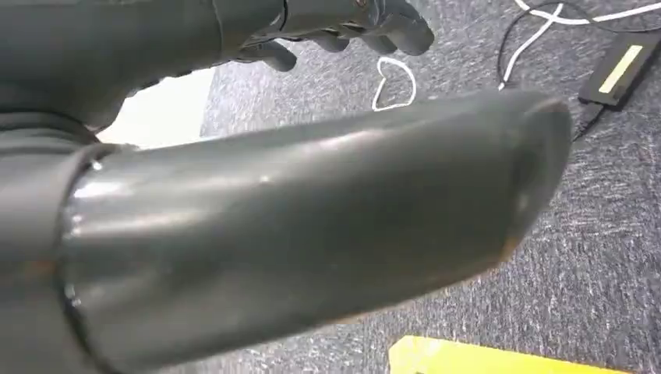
A string stretched from pixel (639, 277) to pixel (610, 183) would measure 12.5 cm.
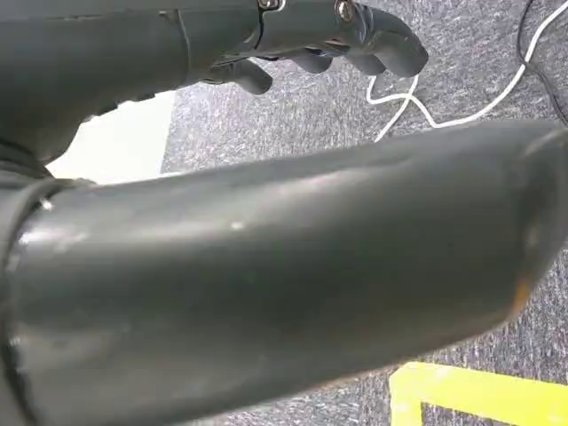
A string stretched from pixel (532, 321) to pixel (508, 388) would measure 8.9 cm.
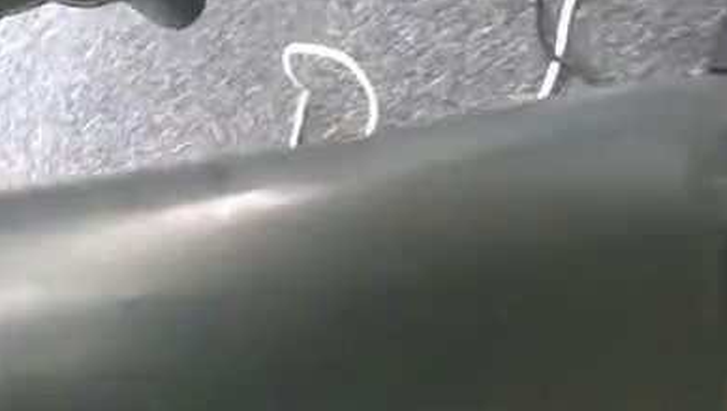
A string stretched from pixel (572, 51) to pixel (579, 32) would measure 1.7 cm.
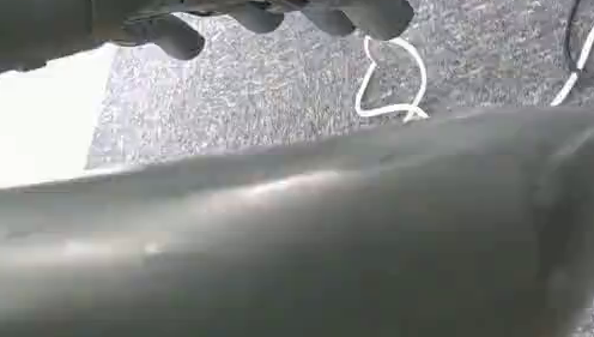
A string stretched from pixel (438, 82) to pixel (582, 14) would measure 16.0 cm.
